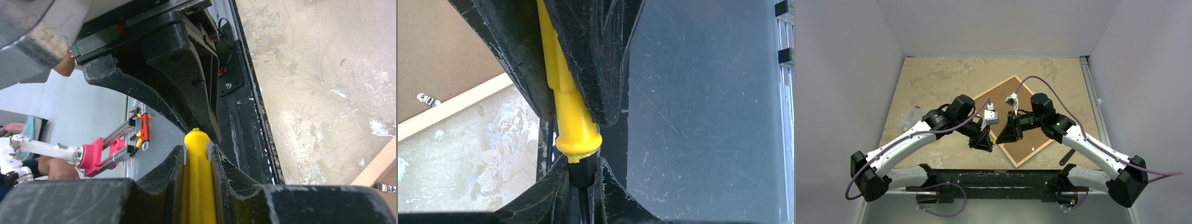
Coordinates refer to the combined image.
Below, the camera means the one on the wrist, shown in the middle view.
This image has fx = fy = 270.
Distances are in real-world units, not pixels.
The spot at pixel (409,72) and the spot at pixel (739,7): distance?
Straight line: 587 mm.
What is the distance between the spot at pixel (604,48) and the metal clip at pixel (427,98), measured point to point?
Estimated: 271 mm.
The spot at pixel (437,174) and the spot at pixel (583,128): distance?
247 mm
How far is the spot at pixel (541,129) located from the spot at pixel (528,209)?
Looks like 268 mm.
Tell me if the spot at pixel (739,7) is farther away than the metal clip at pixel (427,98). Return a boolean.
True
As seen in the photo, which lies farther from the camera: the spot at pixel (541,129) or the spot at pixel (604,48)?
I'd go with the spot at pixel (541,129).
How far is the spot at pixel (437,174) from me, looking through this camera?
About 283 mm.
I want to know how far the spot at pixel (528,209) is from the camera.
Somewhere near 77 mm.
